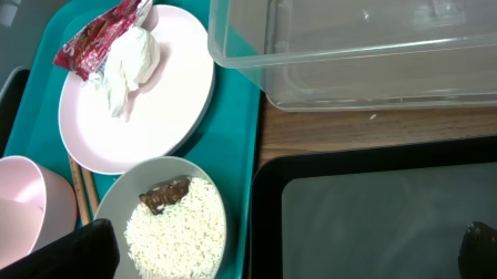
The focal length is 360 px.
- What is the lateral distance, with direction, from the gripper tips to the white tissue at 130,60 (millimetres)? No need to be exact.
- 155 mm to the left
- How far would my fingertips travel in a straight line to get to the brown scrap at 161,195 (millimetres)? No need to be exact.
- Roughly 231 mm
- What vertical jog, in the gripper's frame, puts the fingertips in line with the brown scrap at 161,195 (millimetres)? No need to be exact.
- 119 mm down
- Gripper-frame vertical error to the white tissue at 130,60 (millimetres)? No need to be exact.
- 32 mm down
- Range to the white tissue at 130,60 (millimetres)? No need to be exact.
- Roughly 352 mm
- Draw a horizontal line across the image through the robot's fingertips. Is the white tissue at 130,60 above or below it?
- Above
